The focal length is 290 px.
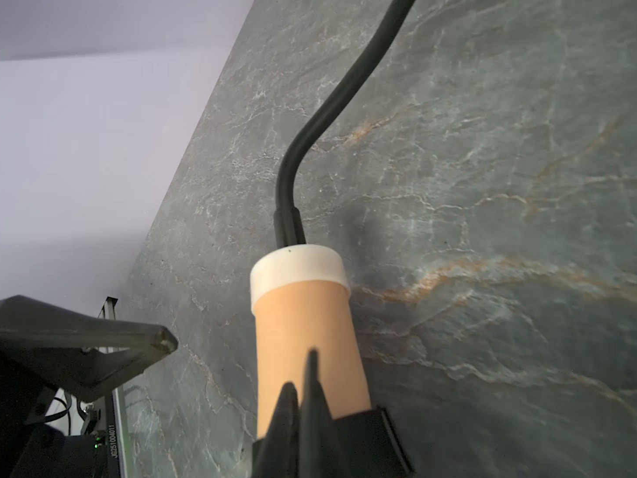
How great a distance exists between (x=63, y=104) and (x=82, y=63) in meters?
0.065

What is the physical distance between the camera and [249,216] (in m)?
0.270

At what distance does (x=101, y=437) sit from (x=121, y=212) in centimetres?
32.3

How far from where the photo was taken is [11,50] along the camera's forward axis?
37.1 centimetres

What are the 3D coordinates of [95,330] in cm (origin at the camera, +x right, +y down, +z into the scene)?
(-9.4, 3.6, 11.8)

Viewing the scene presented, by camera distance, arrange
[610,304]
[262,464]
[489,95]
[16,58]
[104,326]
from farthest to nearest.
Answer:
[16,58] → [489,95] → [104,326] → [610,304] → [262,464]

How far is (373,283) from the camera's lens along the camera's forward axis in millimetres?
158

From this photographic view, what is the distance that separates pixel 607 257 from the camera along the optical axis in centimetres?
10.3

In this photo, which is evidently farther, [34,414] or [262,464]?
[34,414]

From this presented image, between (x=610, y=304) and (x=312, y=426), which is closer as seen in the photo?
(x=312, y=426)

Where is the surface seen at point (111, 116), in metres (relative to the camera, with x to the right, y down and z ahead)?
(-0.340, -0.186, 0.452)

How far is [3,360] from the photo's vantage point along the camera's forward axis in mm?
112

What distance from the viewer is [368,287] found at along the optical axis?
160 mm

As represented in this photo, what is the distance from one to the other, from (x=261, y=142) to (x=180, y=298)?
18.2 cm

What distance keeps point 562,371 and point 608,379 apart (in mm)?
10

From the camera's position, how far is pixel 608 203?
0.352 feet

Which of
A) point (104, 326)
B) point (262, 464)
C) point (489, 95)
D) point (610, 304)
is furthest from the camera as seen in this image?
point (489, 95)

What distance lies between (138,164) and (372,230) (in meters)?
0.484

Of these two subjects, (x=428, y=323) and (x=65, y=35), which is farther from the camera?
(x=65, y=35)

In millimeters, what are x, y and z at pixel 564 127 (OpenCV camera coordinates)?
(96, -41, 123)

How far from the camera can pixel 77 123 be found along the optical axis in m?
0.430

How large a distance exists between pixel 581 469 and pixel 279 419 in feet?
0.295

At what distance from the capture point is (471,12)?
0.173 m
